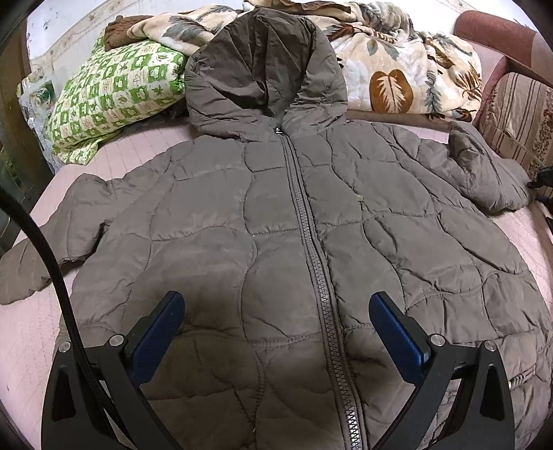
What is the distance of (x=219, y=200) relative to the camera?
0.219 m

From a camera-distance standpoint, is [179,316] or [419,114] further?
[419,114]

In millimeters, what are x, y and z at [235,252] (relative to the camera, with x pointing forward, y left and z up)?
(172, 33, -22)

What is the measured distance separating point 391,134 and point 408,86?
207mm

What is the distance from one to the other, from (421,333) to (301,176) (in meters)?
0.208

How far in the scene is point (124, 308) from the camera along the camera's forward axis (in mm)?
132

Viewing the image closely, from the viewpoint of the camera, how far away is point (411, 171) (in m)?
0.240

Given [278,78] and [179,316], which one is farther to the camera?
[278,78]

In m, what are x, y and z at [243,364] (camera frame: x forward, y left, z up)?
(0.112, 0.020, -0.085)

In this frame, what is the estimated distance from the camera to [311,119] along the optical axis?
322 mm

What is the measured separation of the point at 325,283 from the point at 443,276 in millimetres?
104

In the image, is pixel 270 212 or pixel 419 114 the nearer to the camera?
pixel 270 212

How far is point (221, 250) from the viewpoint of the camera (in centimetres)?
17.3

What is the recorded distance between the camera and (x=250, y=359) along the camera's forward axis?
4.51 inches

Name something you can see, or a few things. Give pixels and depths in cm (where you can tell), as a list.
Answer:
- pink quilted bed [27,330]
- grey-brown puffer jacket [265,219]: 20.0 cm

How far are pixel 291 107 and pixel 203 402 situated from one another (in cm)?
40.3

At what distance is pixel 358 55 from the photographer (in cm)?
35.8

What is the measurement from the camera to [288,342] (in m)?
0.122
